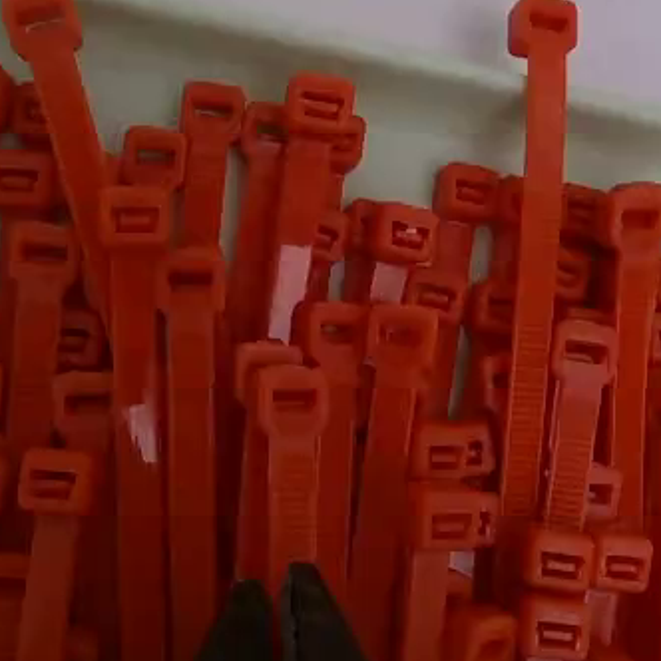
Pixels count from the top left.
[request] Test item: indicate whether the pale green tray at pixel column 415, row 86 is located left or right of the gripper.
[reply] right
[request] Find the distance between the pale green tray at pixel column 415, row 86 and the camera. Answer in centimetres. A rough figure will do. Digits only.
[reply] 12
